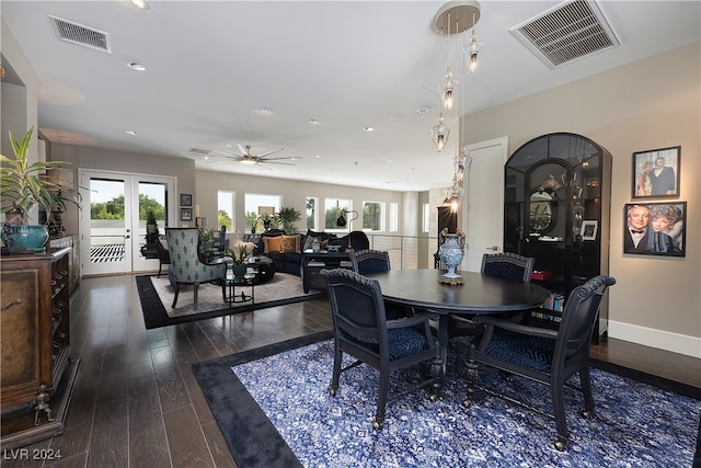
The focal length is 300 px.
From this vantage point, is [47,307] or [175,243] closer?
[47,307]

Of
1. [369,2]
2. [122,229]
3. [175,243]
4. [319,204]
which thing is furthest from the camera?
[319,204]

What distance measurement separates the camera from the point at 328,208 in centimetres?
1180

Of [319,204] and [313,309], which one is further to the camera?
[319,204]

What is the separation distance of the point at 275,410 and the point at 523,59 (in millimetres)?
3617

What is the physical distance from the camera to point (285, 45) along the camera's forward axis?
2.67m

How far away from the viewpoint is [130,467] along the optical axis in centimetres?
145

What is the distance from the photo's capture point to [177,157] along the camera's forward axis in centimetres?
722

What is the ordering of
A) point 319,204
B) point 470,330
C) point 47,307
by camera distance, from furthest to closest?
point 319,204, point 470,330, point 47,307

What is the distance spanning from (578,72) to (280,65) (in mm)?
3050

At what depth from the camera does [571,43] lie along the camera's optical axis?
262cm

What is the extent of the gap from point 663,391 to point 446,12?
310 cm

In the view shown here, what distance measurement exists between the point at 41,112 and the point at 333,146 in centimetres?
444

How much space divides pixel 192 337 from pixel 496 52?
402 cm

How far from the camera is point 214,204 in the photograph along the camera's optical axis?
9000 millimetres

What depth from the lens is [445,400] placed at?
2018mm

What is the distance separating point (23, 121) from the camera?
2.78 metres

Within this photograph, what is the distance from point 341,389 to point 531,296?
1.43m

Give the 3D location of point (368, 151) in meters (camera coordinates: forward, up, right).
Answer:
(6.52, 1.76, 0.39)

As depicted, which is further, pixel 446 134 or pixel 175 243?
pixel 175 243

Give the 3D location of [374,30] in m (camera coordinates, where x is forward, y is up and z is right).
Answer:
(2.43, 1.63, 0.19)

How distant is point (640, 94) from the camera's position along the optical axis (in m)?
2.91

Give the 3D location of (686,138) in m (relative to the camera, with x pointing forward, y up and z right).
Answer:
(2.68, 0.84, 2.96)
